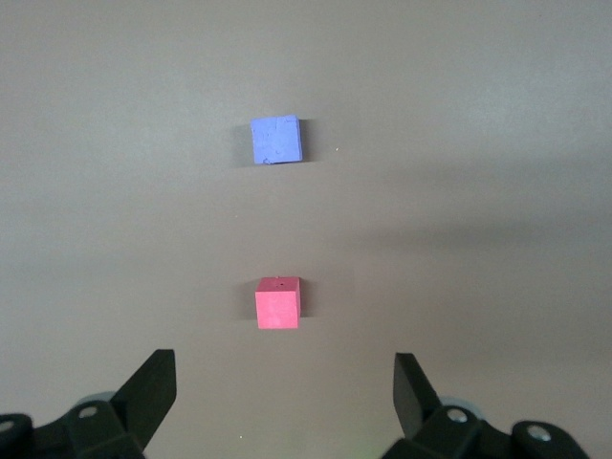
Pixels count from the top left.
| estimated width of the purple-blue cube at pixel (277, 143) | 6.1 centimetres |
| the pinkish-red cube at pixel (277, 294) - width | 6.5 centimetres |
